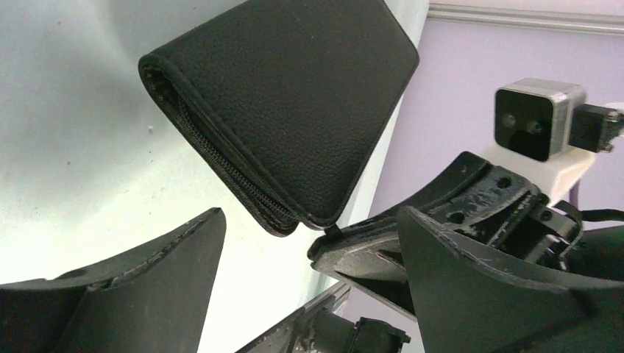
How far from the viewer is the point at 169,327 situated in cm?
9.2

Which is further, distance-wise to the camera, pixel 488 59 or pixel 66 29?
pixel 488 59

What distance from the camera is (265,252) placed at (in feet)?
0.98

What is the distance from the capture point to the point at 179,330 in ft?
0.33

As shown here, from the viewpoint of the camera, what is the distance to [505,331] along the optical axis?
0.219ft

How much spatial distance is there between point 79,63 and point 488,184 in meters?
0.20

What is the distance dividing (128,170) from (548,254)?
22.5 cm

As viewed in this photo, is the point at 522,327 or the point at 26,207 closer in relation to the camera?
the point at 522,327

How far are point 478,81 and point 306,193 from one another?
2.640 feet

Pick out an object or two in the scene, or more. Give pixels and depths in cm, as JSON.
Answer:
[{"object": "black zip case", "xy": [294, 110], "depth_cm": 14.4}]

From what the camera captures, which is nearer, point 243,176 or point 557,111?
point 243,176

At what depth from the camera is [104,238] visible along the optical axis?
0.14 metres

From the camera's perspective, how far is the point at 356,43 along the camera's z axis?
18.4 cm

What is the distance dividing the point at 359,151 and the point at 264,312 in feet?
0.79

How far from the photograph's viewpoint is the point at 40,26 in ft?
0.32

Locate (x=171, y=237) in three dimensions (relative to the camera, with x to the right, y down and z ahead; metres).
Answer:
(-0.048, 0.020, 0.105)

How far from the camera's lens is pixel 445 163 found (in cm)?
78.2

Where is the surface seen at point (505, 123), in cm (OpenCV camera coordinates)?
(12.4, -3.4, 20.4)
